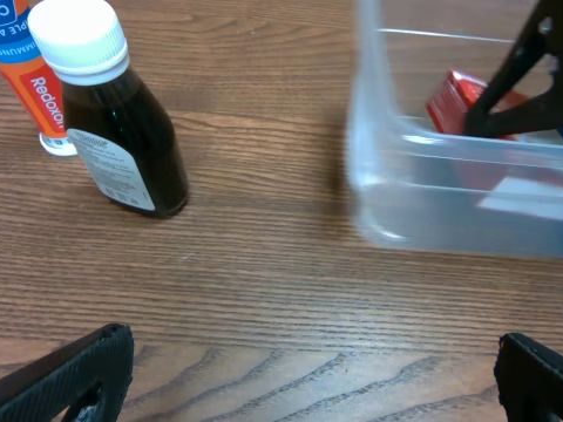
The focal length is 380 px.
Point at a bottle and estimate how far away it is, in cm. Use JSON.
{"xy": [117, 123], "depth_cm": 16.3}
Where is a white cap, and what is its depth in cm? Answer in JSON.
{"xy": [75, 28], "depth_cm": 13.6}
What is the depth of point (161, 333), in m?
0.186
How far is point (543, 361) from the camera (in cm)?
7.7
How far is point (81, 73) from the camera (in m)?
0.143
